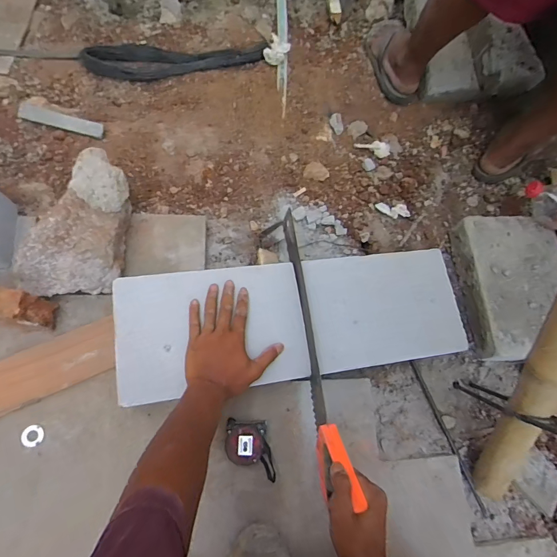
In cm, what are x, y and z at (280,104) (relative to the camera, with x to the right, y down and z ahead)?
(0.5, -43.1, 91.7)

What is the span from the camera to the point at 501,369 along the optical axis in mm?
755

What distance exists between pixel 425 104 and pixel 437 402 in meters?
0.745

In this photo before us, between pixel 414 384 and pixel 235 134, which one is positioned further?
pixel 235 134

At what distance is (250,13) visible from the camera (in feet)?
3.307

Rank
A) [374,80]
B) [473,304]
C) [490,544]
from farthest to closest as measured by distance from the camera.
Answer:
[374,80]
[473,304]
[490,544]

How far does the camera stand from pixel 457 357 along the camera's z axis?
0.752m

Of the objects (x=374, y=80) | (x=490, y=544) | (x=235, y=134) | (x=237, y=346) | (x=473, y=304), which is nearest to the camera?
(x=237, y=346)

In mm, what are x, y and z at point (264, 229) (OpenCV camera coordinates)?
(-30, -107, 802)

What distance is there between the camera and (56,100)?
0.897 m

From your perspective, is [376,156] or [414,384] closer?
[414,384]

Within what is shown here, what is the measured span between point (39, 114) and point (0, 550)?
0.780 metres

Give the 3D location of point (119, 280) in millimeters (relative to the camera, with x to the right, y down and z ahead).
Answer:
(-255, 3, 593)

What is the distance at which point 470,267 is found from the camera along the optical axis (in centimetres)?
77.4

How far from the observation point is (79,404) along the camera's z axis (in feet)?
1.990

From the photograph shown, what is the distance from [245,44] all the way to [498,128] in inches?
27.10

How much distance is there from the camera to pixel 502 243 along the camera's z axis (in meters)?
0.783

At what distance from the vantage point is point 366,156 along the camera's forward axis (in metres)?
0.910

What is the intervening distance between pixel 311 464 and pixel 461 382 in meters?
0.344

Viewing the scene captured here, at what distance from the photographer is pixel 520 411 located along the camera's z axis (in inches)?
20.82

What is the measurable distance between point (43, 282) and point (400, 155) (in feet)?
2.731

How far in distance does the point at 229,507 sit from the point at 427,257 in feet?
1.784

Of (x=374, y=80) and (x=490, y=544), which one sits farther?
(x=374, y=80)
